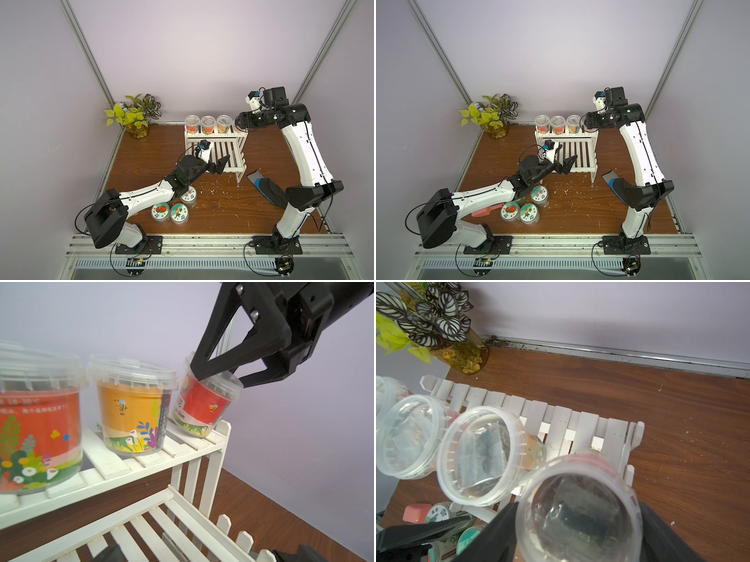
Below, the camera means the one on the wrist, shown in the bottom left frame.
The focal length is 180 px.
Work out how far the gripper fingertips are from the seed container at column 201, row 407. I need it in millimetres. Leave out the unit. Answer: 124
